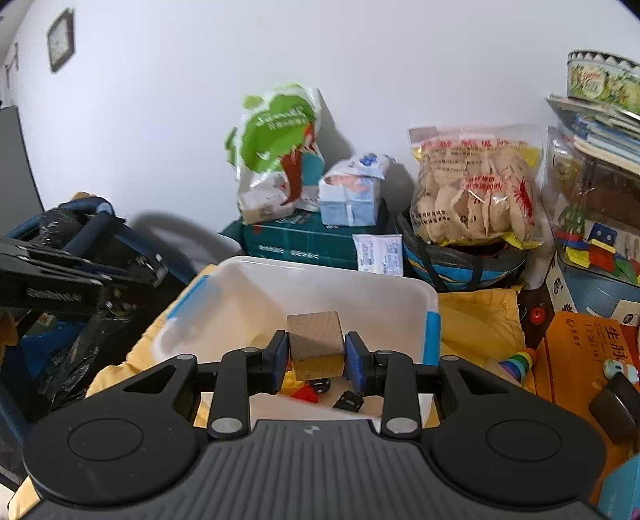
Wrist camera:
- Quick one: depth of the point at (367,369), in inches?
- 3.8 in
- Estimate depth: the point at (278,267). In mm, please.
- 376 mm
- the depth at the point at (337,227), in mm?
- 561 mm
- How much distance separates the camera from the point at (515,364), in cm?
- 32.1 cm
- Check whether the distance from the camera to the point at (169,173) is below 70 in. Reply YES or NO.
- YES
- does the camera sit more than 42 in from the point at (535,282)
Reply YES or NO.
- NO
